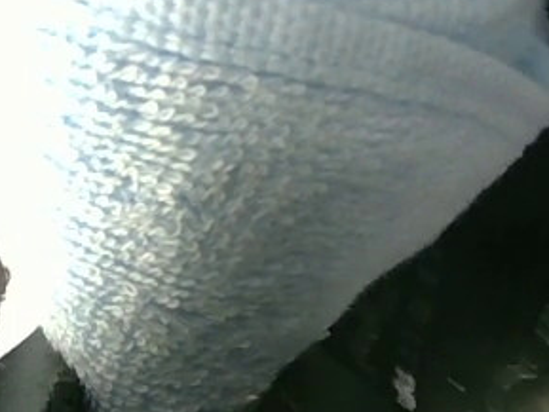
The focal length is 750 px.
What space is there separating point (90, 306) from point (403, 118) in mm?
40

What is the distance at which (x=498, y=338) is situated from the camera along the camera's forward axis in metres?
0.152

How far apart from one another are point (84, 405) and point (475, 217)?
9.0cm

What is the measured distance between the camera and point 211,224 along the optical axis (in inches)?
2.93

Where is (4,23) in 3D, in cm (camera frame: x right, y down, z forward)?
(-2.5, -1.7, 6.8)

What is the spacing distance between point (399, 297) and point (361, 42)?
0.361 ft

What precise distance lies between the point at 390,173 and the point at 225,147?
0.056 ft

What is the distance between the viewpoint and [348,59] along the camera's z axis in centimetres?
6.7

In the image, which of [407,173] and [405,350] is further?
[405,350]

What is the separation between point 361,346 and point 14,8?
0.134 metres

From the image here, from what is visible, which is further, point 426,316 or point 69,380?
point 426,316

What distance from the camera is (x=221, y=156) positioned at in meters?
0.070

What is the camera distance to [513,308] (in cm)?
14.8

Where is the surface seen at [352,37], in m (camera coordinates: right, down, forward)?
(0.007, -0.015, 0.067)

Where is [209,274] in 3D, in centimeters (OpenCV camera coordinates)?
(-0.7, 0.7, 7.9)

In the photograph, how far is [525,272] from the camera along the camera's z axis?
0.145m

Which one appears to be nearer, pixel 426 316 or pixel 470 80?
pixel 470 80

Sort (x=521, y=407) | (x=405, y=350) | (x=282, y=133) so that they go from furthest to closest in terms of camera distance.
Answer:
(x=405, y=350)
(x=521, y=407)
(x=282, y=133)

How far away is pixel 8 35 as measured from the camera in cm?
6.8

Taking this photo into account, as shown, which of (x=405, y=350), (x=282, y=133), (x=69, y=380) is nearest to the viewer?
(x=282, y=133)

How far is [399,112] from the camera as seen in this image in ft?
0.234

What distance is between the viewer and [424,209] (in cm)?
8.2
